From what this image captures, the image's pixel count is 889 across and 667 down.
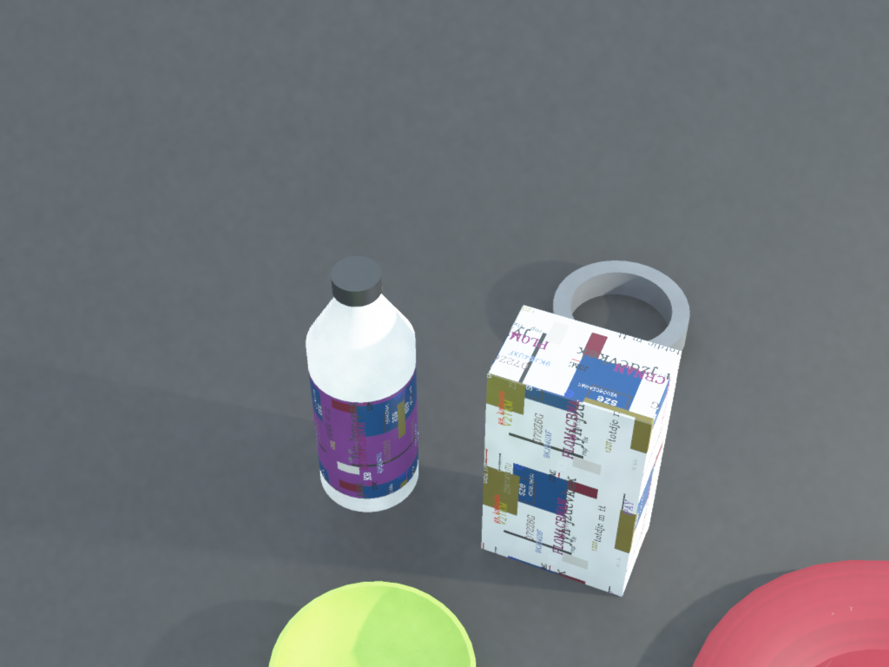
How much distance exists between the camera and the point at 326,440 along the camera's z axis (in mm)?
872

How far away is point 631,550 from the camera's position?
0.83 meters

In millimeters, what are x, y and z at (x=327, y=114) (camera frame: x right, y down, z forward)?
(-105, -197, 1210)

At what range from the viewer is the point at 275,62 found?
1264mm

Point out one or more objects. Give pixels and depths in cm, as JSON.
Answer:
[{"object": "bottle", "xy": [364, 392], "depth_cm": 82.2}]

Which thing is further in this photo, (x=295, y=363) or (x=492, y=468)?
(x=295, y=363)

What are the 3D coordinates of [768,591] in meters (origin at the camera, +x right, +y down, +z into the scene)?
(0.204, 0.162, 0.847)

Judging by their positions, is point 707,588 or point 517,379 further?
point 707,588

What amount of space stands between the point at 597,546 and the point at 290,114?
549 millimetres

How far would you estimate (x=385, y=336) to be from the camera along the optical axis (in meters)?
0.81

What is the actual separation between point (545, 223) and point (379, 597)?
39.2 cm

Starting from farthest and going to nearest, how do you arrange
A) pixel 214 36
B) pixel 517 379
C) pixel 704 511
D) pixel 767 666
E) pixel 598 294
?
pixel 214 36
pixel 598 294
pixel 704 511
pixel 767 666
pixel 517 379

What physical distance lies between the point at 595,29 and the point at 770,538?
1.946 ft

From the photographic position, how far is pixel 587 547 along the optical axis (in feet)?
2.77

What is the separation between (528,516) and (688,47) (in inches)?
23.94

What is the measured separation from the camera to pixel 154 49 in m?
1.28

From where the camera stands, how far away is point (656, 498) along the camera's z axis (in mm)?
919

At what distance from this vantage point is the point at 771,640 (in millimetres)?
831
